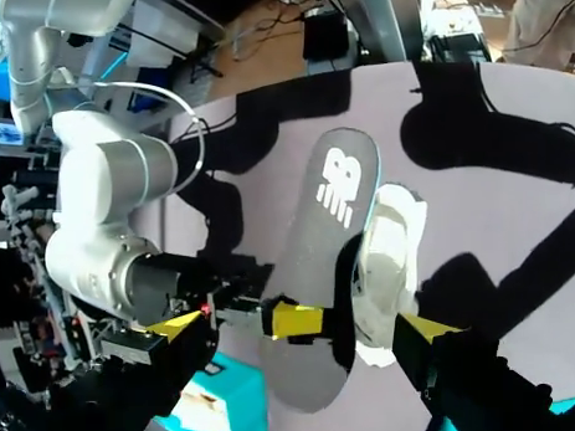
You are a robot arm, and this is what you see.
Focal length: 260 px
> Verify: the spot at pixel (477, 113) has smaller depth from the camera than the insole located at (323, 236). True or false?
false
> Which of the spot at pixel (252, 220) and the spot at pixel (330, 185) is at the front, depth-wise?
spot at pixel (330, 185)
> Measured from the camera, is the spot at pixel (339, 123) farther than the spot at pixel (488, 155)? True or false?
true
